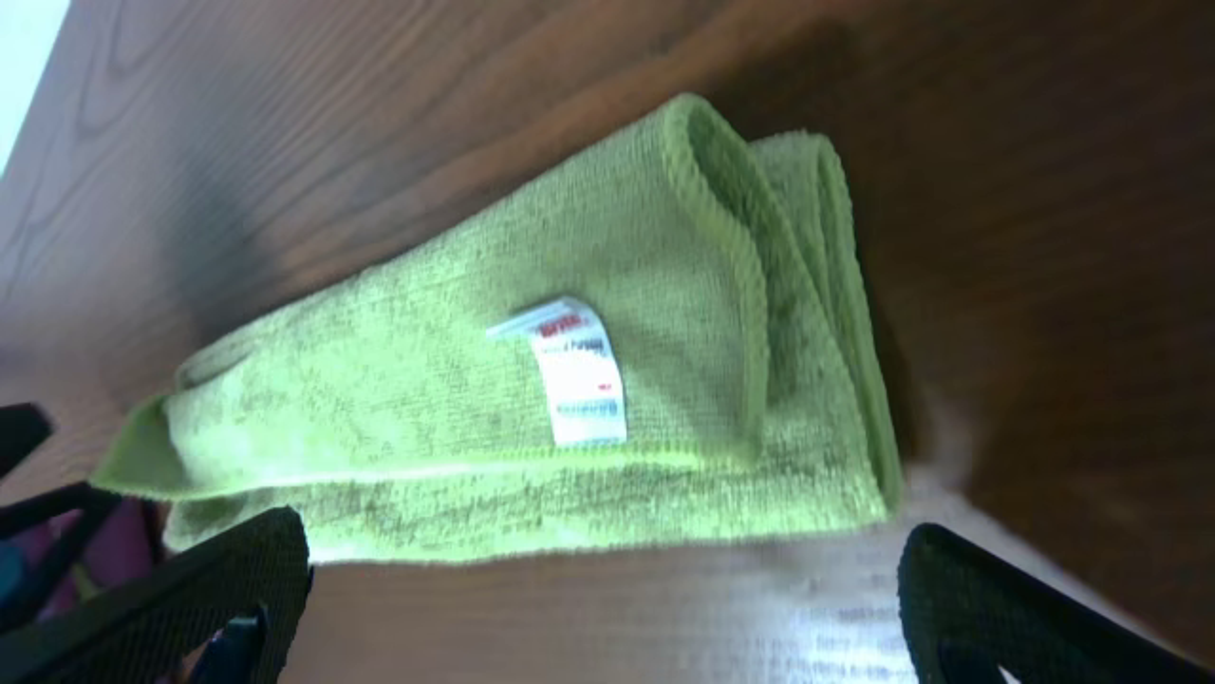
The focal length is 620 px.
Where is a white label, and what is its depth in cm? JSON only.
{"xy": [562, 325], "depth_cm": 12.8}
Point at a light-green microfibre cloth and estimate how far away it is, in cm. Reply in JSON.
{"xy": [352, 415], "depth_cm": 18.0}
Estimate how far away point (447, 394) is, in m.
0.16
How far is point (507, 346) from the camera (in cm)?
13.9
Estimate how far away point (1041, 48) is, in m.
0.10
